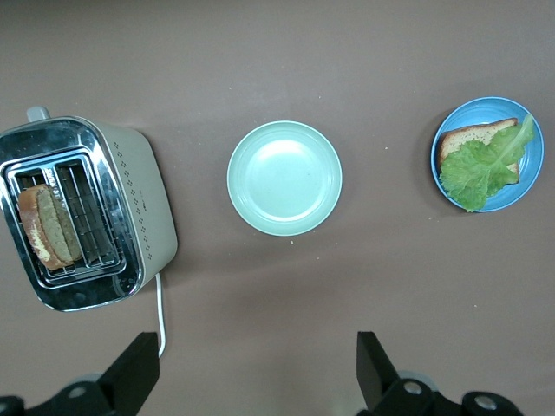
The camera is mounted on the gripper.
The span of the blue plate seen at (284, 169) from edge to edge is 7.7 inches.
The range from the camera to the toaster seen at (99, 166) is 16.5 inches.
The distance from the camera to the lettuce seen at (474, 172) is 22.2 inches.
